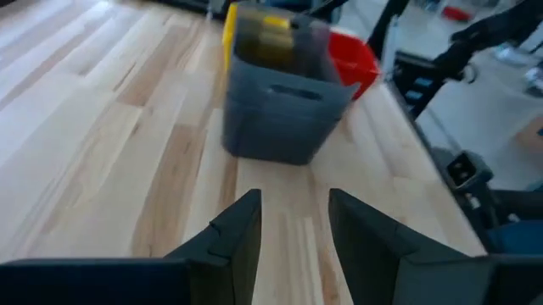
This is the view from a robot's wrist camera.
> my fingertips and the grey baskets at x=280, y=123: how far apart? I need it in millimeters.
207 millimeters.
